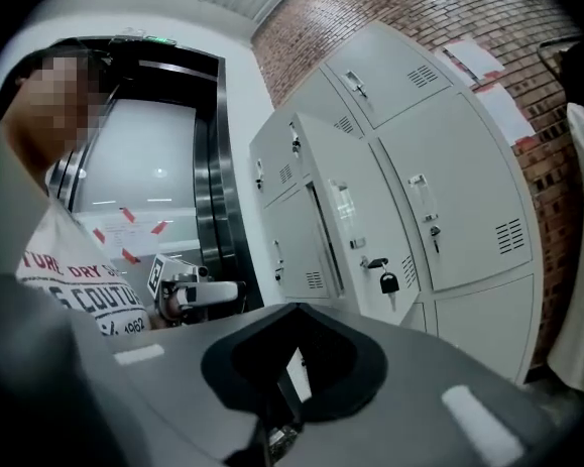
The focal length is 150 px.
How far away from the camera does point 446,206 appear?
240 millimetres

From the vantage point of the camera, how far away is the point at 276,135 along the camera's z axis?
2.131 ft

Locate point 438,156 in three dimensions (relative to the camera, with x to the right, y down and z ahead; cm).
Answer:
(33.0, -17.5, 23.5)

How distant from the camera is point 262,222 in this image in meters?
0.79

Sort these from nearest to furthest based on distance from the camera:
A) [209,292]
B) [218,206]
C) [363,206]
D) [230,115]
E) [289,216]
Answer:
[209,292] < [363,206] < [289,216] < [218,206] < [230,115]

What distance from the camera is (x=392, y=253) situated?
0.845 ft

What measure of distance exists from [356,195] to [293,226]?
1.293 ft

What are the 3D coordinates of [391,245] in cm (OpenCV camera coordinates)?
(19.6, 2.5, 26.4)

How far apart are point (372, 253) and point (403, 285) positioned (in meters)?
0.13

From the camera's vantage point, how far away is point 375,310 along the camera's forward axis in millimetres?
191

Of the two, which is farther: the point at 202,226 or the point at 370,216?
the point at 202,226

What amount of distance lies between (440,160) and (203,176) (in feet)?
3.65

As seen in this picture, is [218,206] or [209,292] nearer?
[209,292]

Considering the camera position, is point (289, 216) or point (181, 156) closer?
point (289, 216)

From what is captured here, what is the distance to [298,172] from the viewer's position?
1.876 ft

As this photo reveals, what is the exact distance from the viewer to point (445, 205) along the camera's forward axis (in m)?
0.24

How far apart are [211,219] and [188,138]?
63.9cm

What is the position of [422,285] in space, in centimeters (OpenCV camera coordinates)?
(31.9, 13.3, 29.2)

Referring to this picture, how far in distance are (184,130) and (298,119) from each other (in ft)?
3.75

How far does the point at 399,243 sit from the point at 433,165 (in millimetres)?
202

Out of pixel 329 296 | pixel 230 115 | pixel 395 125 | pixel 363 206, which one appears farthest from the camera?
pixel 230 115

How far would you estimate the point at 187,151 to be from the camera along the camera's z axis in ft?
2.75

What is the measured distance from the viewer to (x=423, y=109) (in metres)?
0.23
